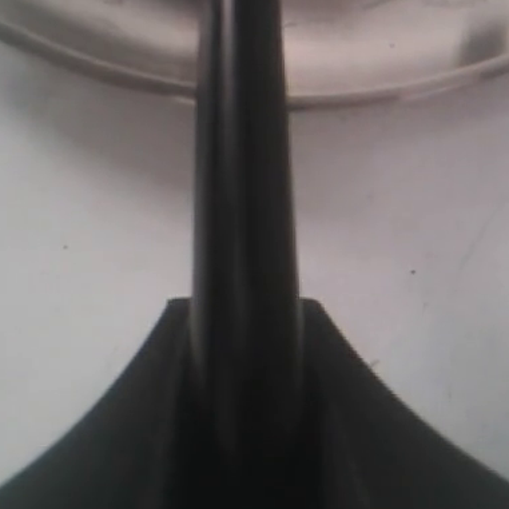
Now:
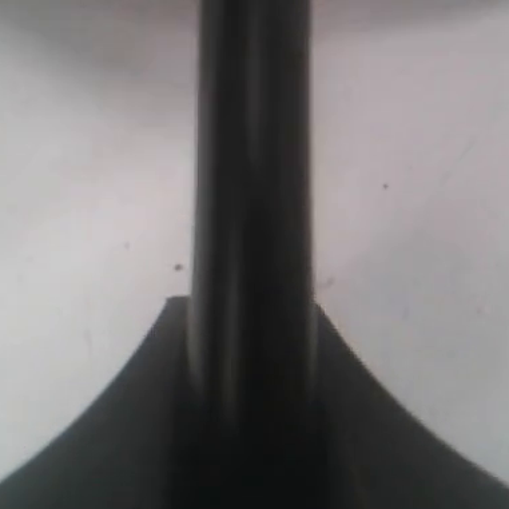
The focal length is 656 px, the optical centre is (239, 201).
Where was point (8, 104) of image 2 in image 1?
[99, 220]
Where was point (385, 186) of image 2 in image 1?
[411, 271]
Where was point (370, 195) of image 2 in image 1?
[399, 279]
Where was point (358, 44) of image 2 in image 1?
[374, 156]
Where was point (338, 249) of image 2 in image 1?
[377, 329]
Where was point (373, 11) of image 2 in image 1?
[383, 129]
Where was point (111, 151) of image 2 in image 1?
[179, 253]
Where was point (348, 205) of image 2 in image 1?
[381, 289]
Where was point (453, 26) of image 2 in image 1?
[450, 136]
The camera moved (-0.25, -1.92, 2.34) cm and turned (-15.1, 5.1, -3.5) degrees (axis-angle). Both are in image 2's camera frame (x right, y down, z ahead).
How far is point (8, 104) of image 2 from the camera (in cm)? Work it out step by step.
Same point in image 1: (99, 220)
Lens distortion: small
Corrected for the turn = (99, 220) rotated by (15.1, -5.1, 3.5) degrees = (36, 31)
Disparity in y = 31 − 104 = -73 px
Pixels from centre = 31 − 201 = -170 px
Depth = (focal length × move down − pixels from centre × move ahead) ÷ disparity = (656 × (-1.92) − (-170) × 2.34) ÷ (-73) = (-1259.52 − (-397.8)) ÷ (-73) = -861.72 ÷ (-73) = 11.8 cm
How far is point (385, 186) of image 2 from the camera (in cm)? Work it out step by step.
Same point in image 1: (411, 271)
Lens distortion: small
Corrected for the turn = (411, 271) rotated by (15.1, -5.1, 3.5) degrees = (351, 106)
Disparity in y = 106 − 186 = -80 px
Pixels from centre = 106 − 201 = -95 px
Depth = (focal length × move down − pixels from centre × move ahead) ÷ disparity = (656 × (-1.92) − (-95) × 2.34) ÷ (-80) = (-1259.52 − (-222.3)) ÷ (-80) = -1037.22 ÷ (-80) = 13.0 cm
